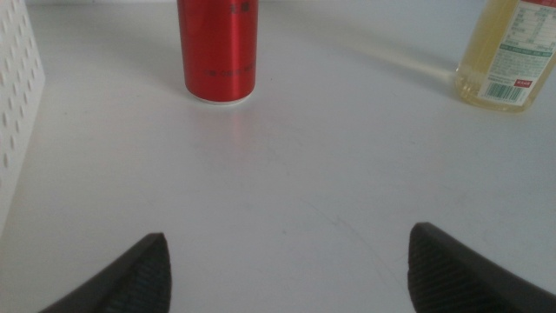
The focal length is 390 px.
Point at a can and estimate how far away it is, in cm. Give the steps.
Position in the image: (218, 48)
Edges: (182, 51), (256, 51)
Size in pixels = 256 - 182 = 74 px
Real size ~ 5.7 cm
Distance = focal length * real size / size in pixels = 390 * 5.7 / 74 = 30.0 cm
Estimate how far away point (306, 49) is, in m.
0.419
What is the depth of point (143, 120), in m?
0.296
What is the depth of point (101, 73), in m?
0.344
